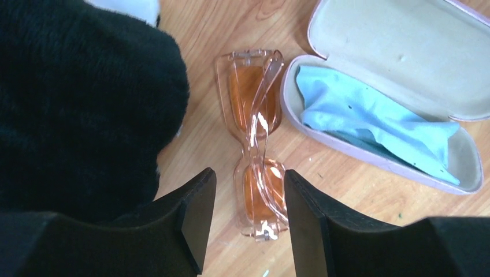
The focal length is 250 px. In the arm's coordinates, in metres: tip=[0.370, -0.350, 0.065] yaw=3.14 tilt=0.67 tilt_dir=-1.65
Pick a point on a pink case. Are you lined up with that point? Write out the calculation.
Pink case: pixel (409, 45)
Spot straight below the gripper: (245, 152)
Gap right in the image: about 0.122 m
Gap up in the image: about 0.082 m
Image right, in the arm's axes = (cos(yaw), sin(yaw)) = (cos(3.14), sin(3.14)) = (-1.000, 0.002)
Image up, in the arm's axes = (-sin(yaw), cos(yaw)) = (-0.002, -1.000)
Move = gap right * image right + gap up * image up = 0.122 * (-1.000, 0.002) + 0.082 * (-0.002, -1.000) = (-0.122, -0.082) m
Target = tip + move = (0.370, -0.350) + (-0.122, -0.082) = (0.248, -0.432) m
Distance to move = sqrt((-0.122)^2 + (-0.082)^2) = 0.147 m
Lined up (within 0.02 m)? 0.147 >= 0.02, so no
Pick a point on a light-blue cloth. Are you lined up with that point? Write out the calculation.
Light-blue cloth: pixel (349, 112)
Spot straight below the gripper: (245, 152)
Gap right in the image: about 0.073 m
Gap up in the image: about 0.034 m
Image right, in the arm's axes = (cos(yaw), sin(yaw)) = (cos(3.14), sin(3.14)) = (-1.000, 0.002)
Image up, in the arm's axes = (-sin(yaw), cos(yaw)) = (-0.002, -1.000)
Move = gap right * image right + gap up * image up = 0.073 * (-1.000, 0.002) + 0.034 * (-0.002, -1.000) = (-0.073, -0.034) m
Target = tip + move = (0.370, -0.350) + (-0.073, -0.034) = (0.297, -0.384) m
Distance to move = sqrt((-0.073)^2 + (-0.034)^2) = 0.081 m
Lined up (within 0.02 m)? 0.081 >= 0.02, so no
